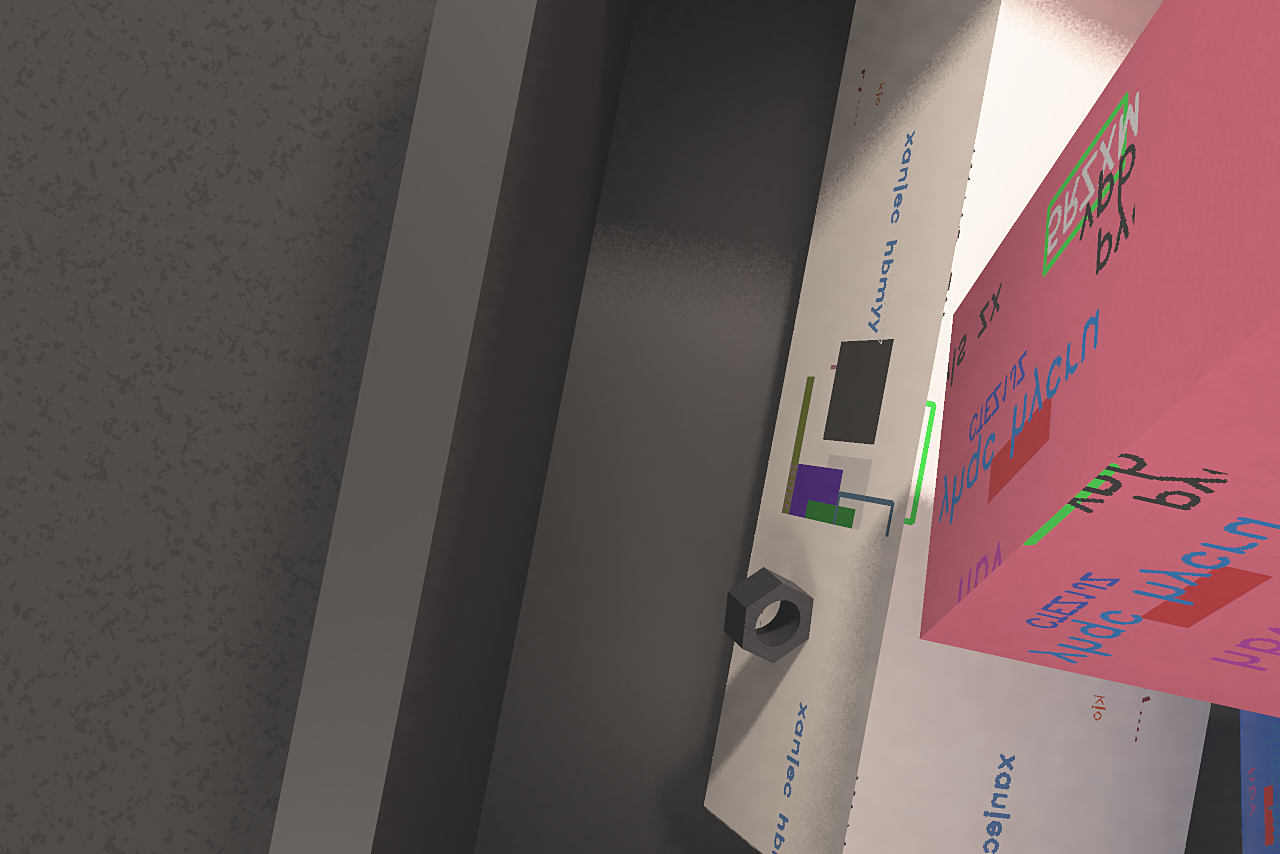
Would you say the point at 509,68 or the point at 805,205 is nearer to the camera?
the point at 509,68

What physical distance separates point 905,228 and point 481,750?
15.2 cm

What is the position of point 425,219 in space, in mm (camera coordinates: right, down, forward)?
(-30, -29, 202)

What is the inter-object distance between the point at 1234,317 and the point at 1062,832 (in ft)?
0.600

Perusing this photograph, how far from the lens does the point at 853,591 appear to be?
0.288m

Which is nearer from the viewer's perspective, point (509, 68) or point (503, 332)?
point (509, 68)

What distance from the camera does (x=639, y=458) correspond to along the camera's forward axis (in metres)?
0.367

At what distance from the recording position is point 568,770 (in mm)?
365

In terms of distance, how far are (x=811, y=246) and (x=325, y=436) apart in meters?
0.134

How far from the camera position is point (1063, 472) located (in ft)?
0.554

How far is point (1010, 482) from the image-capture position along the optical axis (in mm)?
189

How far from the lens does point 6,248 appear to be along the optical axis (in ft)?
1.231

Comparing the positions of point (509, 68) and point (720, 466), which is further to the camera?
point (720, 466)

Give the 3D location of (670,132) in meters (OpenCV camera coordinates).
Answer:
(0.008, -0.076, 0.369)

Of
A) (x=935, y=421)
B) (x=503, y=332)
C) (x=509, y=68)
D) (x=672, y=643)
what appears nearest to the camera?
(x=509, y=68)

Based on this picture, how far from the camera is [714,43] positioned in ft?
1.213

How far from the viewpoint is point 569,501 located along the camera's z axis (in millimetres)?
367

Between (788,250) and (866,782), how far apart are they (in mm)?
147

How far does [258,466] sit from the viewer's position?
0.372 metres

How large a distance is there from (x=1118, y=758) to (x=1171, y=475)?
0.155 metres

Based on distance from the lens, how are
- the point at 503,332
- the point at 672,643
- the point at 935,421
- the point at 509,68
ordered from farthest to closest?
1. the point at 672,643
2. the point at 935,421
3. the point at 503,332
4. the point at 509,68

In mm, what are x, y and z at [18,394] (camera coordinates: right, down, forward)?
(-162, -8, 374)

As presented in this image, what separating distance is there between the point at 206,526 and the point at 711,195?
156mm
